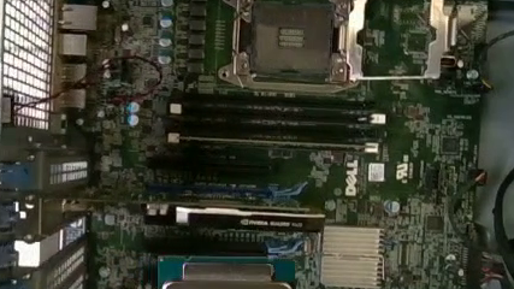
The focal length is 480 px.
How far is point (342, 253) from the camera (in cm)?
34.8
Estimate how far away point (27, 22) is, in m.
0.268
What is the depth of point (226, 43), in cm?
34.8
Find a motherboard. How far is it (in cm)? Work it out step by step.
Location: (278, 99)
Endpoints: (68, 122), (478, 134)
Span in the image = sqrt((478 - 68)**2 + (134 - 122)**2) = 410 px
Physical span ~ 30.2 cm
Distance from the camera = focal length * physical span / span in the image = 480 * 30.2 / 410 = 35.4 cm
